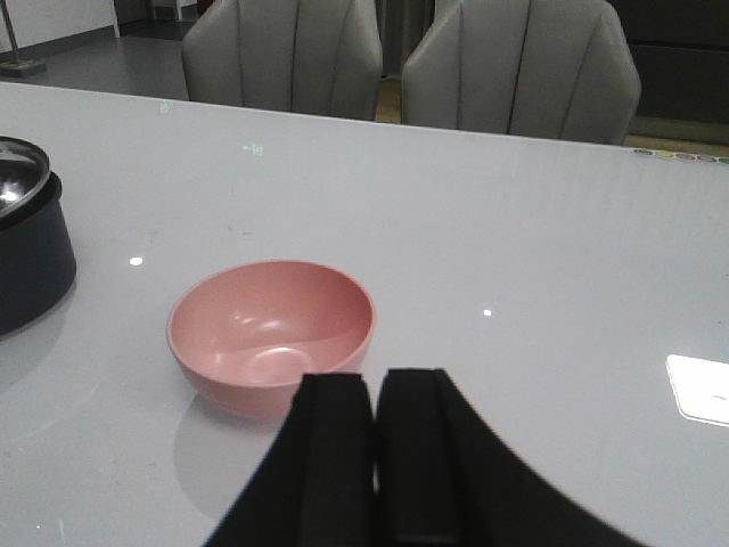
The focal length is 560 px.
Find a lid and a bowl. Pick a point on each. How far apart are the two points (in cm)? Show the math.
Lid: pixel (24, 162), depth ≈ 49.7 cm
Bowl: pixel (259, 325), depth ≈ 40.4 cm
Offset in the image plane ≈ 25.9 cm
Depth offset = 49.7 - 40.4 = 9.3 cm
Distance = √(offset in the image plane² + depth offset²) = √(25.9² + 9.3²) = 27.5 cm
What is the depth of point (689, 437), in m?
0.367
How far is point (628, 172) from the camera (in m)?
0.735
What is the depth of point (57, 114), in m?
0.872
